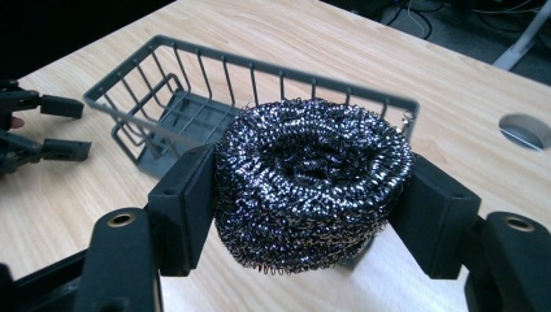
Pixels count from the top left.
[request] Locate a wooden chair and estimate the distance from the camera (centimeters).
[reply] I don't see the wooden chair anywhere in the frame.
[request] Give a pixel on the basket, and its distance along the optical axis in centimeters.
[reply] (286, 70), 21.7 cm
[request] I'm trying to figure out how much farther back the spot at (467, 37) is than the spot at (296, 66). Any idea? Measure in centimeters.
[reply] 105.7 cm
